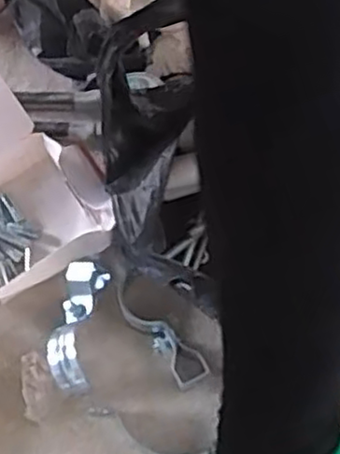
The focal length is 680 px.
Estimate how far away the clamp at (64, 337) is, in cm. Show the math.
Edges: (89, 260), (63, 393)
Actual size ~ 10.3 cm
Size in pixels = sqrt((89 - 63)**2 + (393 - 260)**2) = 136 px
Depth = focal length * actual size / size in pixels = 680 * 10.3 / 136 = 51.5 cm
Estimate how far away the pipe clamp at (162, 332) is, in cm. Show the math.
Edges: (117, 277), (202, 382)
Actual size ~ 10.3 cm
Size in pixels = sqrt((202 - 117)**2 + (382 - 277)**2) = 135 px
Depth = focal length * actual size / size in pixels = 680 * 10.3 / 135 = 51.9 cm
